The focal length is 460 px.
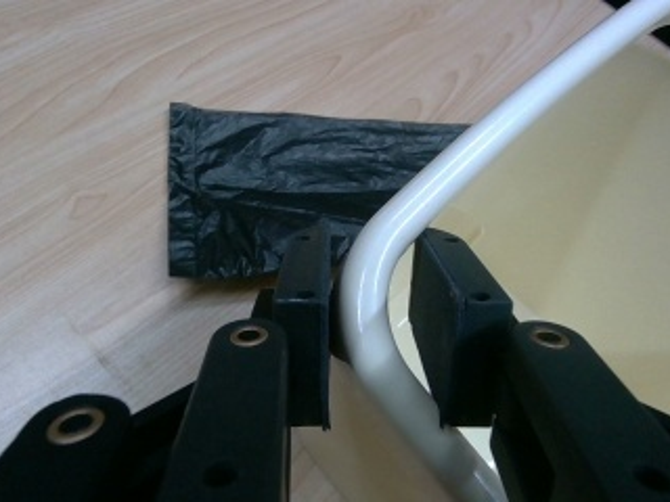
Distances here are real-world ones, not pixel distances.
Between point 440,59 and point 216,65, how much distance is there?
170 millimetres

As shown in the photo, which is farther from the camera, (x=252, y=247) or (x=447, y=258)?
(x=252, y=247)

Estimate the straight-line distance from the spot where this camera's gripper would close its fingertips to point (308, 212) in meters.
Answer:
0.147

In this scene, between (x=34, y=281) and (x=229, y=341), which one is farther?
(x=34, y=281)

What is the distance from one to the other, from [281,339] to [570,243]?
19.6cm

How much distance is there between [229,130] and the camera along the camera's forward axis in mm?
277

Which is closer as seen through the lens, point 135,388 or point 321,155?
point 135,388

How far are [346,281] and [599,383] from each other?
0.048 meters

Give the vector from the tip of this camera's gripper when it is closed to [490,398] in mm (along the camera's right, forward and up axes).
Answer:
(19, -34, -18)

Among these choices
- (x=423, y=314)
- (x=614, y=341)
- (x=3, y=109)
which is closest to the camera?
(x=423, y=314)

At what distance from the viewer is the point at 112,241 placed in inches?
9.07

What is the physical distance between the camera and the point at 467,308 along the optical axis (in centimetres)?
7.5

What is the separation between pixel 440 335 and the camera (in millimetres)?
84

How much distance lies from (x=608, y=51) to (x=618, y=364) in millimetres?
181

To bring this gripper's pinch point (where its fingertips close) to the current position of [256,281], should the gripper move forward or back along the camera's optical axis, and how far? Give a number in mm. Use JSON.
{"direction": "forward", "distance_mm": 123}

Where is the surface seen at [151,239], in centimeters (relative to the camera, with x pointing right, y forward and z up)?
(-9.5, 23.5, 0.6)

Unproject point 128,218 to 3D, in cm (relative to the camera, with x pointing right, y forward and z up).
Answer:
(-10.9, 23.8, 1.7)

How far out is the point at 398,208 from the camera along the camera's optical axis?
98mm

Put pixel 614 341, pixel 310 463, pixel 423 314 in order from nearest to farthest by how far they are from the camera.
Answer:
pixel 423 314 → pixel 310 463 → pixel 614 341

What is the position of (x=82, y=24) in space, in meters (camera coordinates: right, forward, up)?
(-0.165, 0.294, 0.149)

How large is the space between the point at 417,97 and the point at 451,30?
0.090m

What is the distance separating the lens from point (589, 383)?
2.42 inches

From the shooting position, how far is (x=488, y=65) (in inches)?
14.20

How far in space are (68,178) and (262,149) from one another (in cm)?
10.8

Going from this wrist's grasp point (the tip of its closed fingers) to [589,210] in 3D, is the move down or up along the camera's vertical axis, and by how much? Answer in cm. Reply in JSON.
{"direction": "up", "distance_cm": 2.7}

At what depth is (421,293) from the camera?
95mm

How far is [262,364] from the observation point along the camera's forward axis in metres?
0.066
